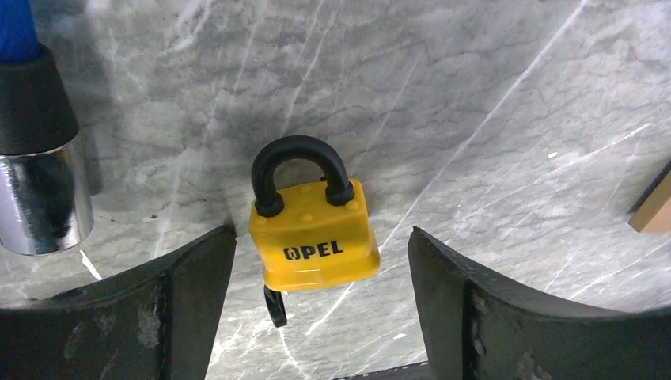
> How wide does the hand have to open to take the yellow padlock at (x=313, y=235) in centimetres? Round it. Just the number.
4
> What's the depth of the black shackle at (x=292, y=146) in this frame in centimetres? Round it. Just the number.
11
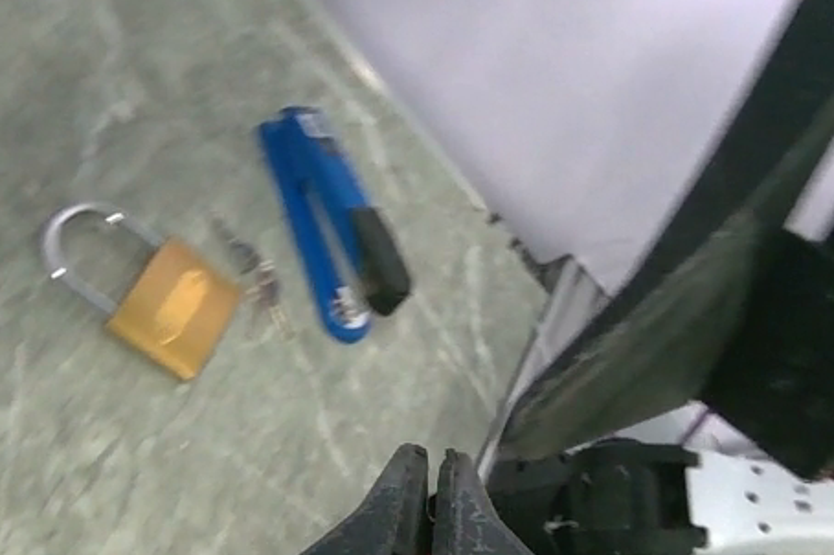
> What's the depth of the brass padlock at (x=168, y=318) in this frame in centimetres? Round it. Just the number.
41
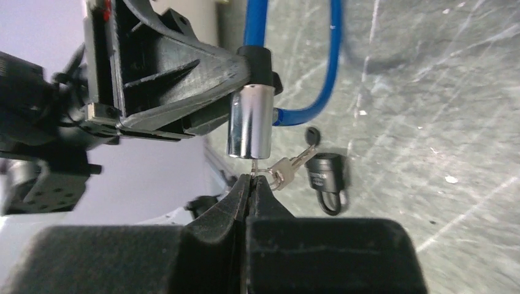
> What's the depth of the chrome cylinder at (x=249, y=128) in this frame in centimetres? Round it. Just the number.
14
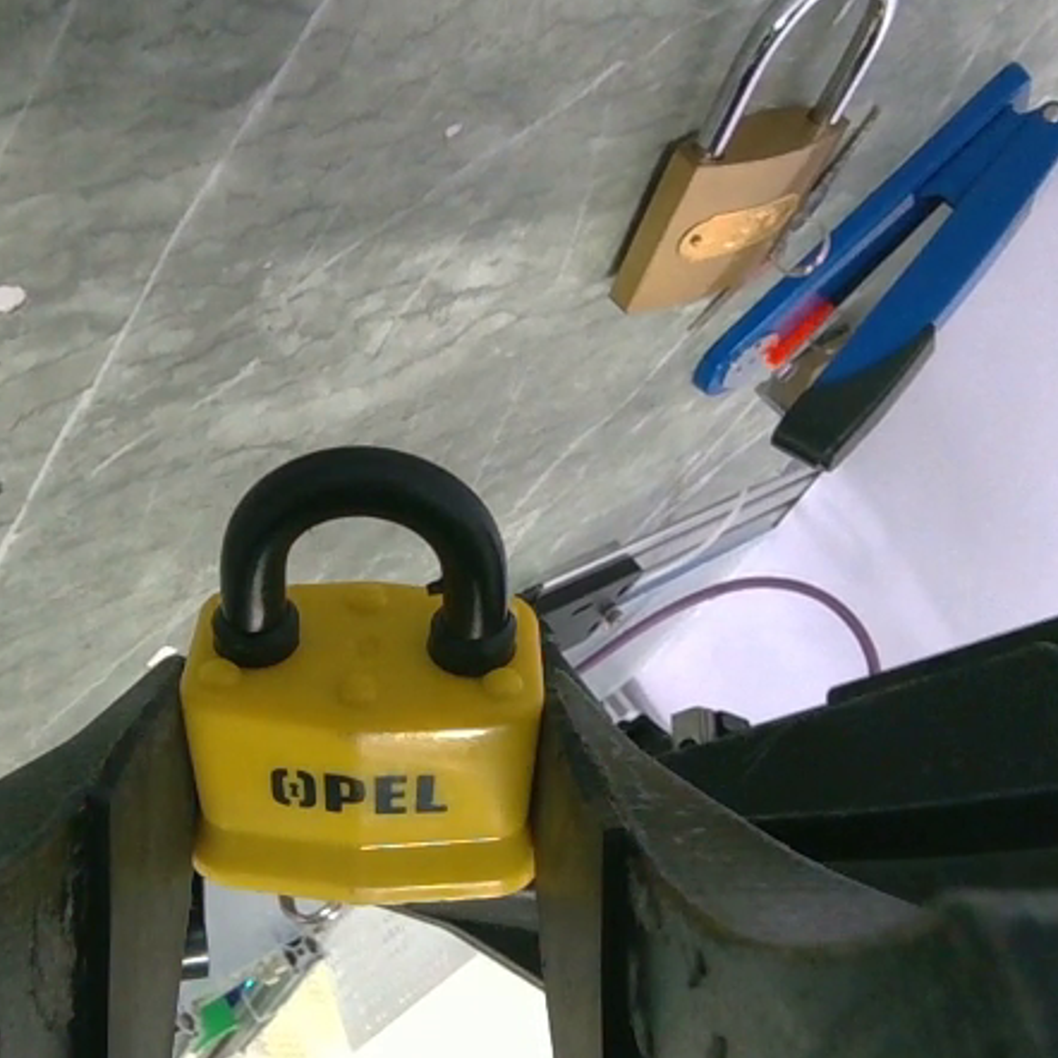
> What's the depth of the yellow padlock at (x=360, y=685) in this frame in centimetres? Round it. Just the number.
12
